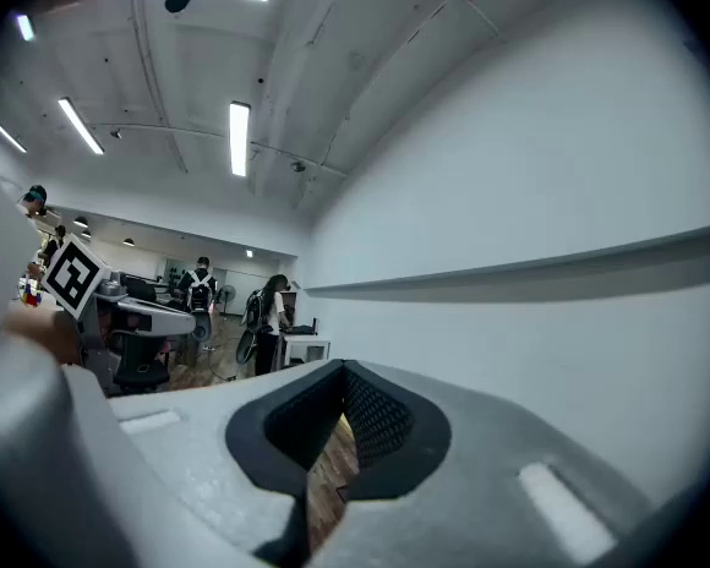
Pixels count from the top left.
<question>Tell me the distance from the viewpoint to the spot at pixel 332,342. I need it in meters. Digits only.</question>
<answer>2.29</answer>
<question>Estimate, in the real 3D scene, the distance from the spot at pixel 218,240 to the spot at pixel 332,342. I need it in meters. Digits only.</question>
<answer>2.47</answer>
<question>How far into the scene is the spot at pixel 223,277, counting from the camera? I need it in meters. Digits only.</question>
<answer>3.90</answer>
<question>Give the depth of the spot at pixel 367,212 relative to the camera. I need it in meters. Digits only.</question>
<answer>1.66</answer>
<question>Using depth, how far is the spot at pixel 509,174 from the spot at pixel 367,212? I need it in meters. Digits only.</question>
<answer>1.22</answer>
<question>What's the depth of the spot at pixel 424,360 in this frame? I need it in meters. Digits only.</question>
<answer>1.11</answer>
